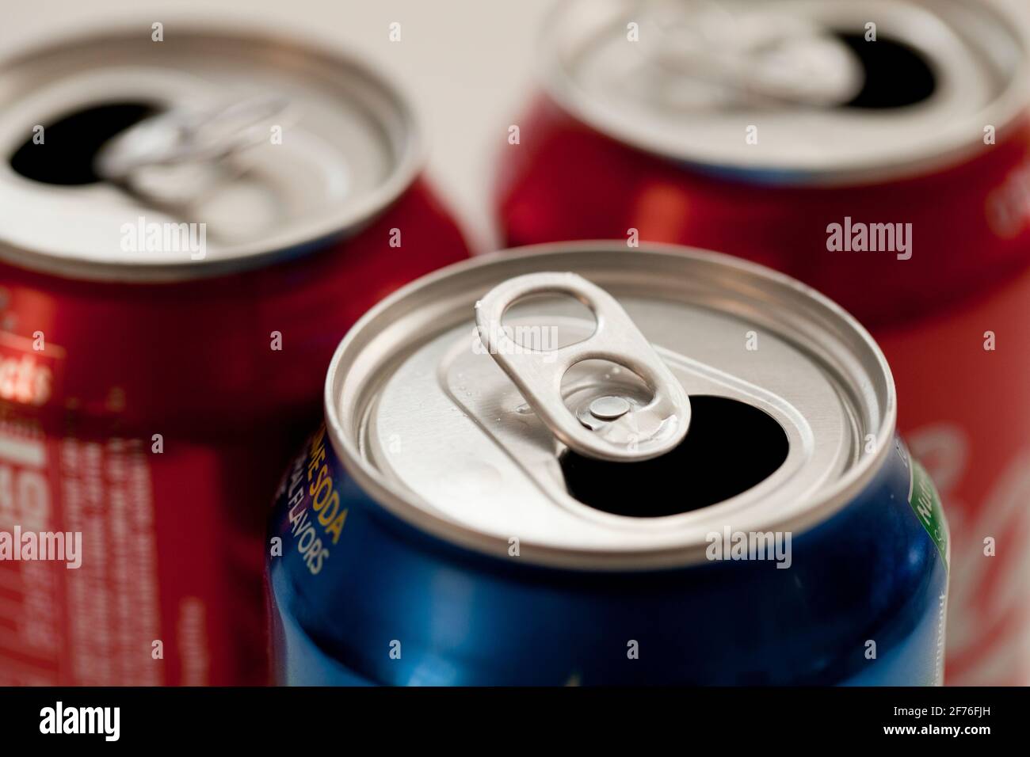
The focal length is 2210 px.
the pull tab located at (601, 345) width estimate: 1.3 cm
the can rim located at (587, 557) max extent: 5.1 cm
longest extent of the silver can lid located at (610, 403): 5.6 cm
